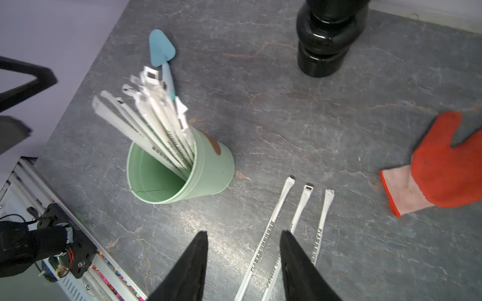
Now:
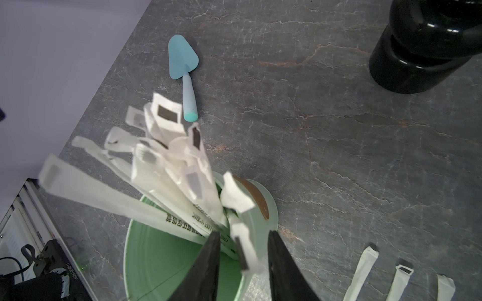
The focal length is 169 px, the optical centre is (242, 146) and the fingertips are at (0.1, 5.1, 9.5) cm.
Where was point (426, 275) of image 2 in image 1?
[320, 190]
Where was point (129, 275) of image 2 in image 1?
[130, 180]
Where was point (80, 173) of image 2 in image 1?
[107, 109]
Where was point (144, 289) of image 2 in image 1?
[140, 189]
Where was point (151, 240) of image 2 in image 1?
[144, 162]
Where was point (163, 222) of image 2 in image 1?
[149, 147]
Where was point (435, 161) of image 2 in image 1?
[331, 121]
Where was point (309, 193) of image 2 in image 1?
[255, 147]
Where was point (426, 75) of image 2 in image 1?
[326, 64]
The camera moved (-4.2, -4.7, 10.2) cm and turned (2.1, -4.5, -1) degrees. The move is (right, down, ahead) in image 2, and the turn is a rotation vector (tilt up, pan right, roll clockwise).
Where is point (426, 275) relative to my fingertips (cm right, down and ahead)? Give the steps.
In image 1: (320, 190)
Lens distortion: small
Corrected for the turn = (320, 190) rotated by (-2.1, 4.5, 1) degrees = (337, 200)
Parallax in x = 337 - 426 = -89 px
Pixels from centre = 337 - 242 = 95 px
Depth = (focal length * move right - pixels from centre * move ahead) / parallax = (169 * (-4.2) - 95 * 10.2) / (-89) = (-709.8 - 969) / (-89) = -1678.8 / (-89) = 18.9 cm
Right of the camera ≈ 20.7 cm
Down from the camera ≈ 13.6 cm
Offset = (right, down, depth) - fingertips = (20.7, 13.6, 18.9) - (0.1, 5.1, 9.5) = (20.6, 8.5, 9.4) cm
Between the fingers? no
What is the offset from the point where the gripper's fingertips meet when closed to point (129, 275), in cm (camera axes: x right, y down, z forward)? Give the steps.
In image 1: (130, 180)
Lens distortion: small
Corrected for the turn = (130, 180) rotated by (-2.1, 4.5, 1) degrees = (147, 183)
Parallax in y = 183 - 275 = -92 px
Pixels from centre = 183 - 146 = 37 px
Depth = (focal length * move down - pixels from centre * move ahead) / parallax = (169 * (-4.7) - 37 * 10.2) / (-92) = (-794.3 - 377.4) / (-92) = -1171.7 / (-92) = 12.7 cm
Right of the camera ≈ -8.5 cm
Down from the camera ≈ 9.1 cm
Offset = (right, down, depth) - fingertips = (-8.5, 9.1, 12.7) - (0.1, 5.1, 9.5) = (-8.6, 4.0, 3.2) cm
Between the fingers? no
